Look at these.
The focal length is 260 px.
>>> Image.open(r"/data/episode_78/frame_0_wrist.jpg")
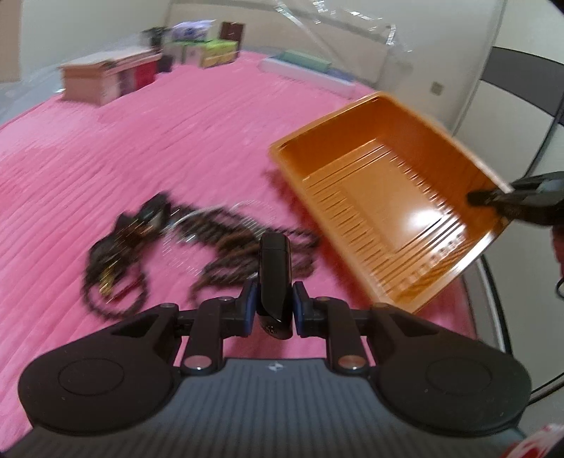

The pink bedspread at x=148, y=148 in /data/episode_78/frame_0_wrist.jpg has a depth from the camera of thirteen inches.
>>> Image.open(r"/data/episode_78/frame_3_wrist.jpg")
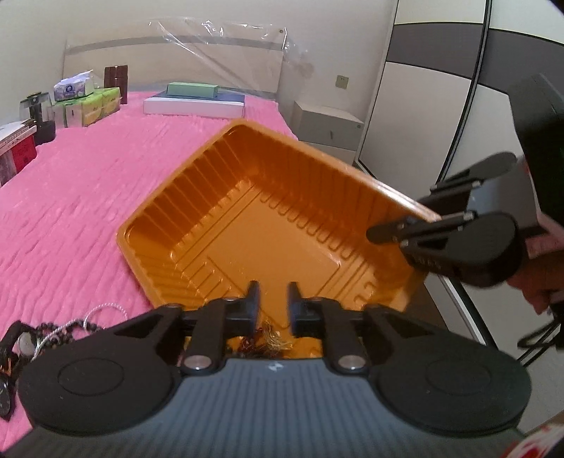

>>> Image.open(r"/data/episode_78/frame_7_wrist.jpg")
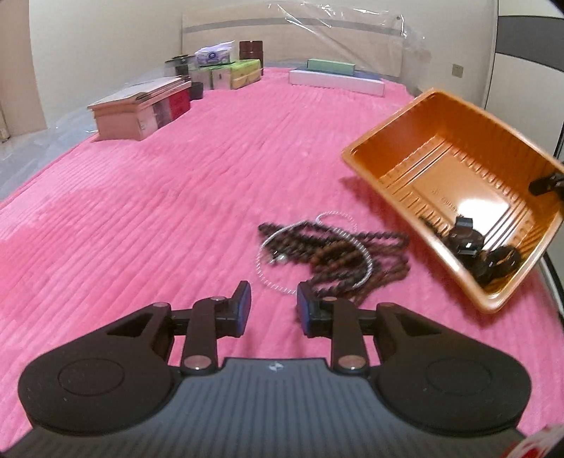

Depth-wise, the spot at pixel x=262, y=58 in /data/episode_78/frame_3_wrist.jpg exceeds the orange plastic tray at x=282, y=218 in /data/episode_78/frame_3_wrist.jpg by forty-two inches.
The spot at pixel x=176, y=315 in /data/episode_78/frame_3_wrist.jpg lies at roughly three inches from the camera.
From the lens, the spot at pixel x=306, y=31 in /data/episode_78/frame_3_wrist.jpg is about fifty-two inches away.
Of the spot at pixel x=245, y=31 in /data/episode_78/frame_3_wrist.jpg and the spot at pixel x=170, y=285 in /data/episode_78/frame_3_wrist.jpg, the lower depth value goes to the spot at pixel x=170, y=285 in /data/episode_78/frame_3_wrist.jpg.
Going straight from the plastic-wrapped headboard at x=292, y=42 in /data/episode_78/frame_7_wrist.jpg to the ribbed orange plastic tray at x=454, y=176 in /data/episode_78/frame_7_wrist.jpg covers sixty-one inches.
